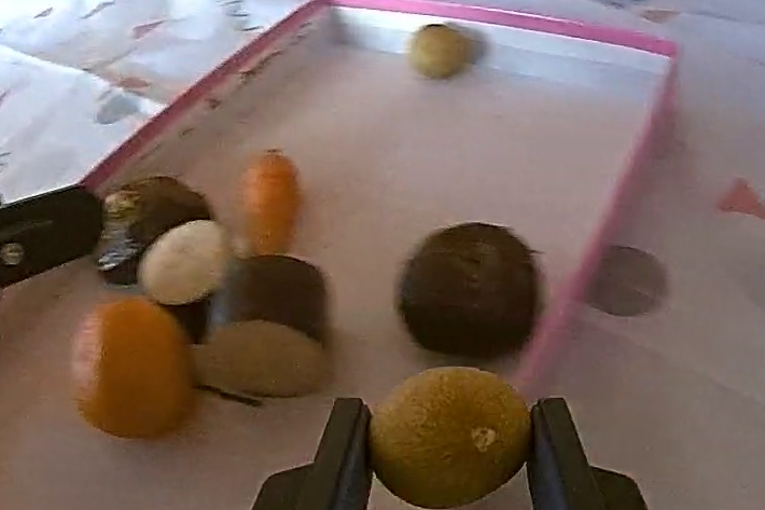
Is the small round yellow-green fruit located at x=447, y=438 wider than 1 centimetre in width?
yep
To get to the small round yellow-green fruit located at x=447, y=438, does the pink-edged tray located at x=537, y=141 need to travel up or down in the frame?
down
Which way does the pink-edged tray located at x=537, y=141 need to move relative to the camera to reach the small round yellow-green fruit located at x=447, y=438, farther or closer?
closer
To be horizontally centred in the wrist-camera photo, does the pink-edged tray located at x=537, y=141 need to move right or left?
left
